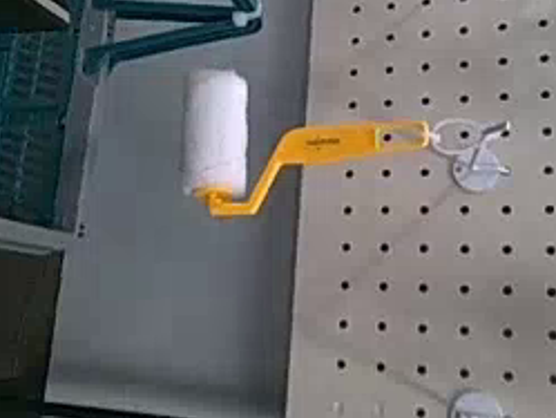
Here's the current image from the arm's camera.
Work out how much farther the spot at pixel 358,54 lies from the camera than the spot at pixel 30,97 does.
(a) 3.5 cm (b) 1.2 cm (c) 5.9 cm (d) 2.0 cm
c
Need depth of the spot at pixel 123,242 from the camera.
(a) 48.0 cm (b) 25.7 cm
a
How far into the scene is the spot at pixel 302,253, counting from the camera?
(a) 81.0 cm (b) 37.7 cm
b
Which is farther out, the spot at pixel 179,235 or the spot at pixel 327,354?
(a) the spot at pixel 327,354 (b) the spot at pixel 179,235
b
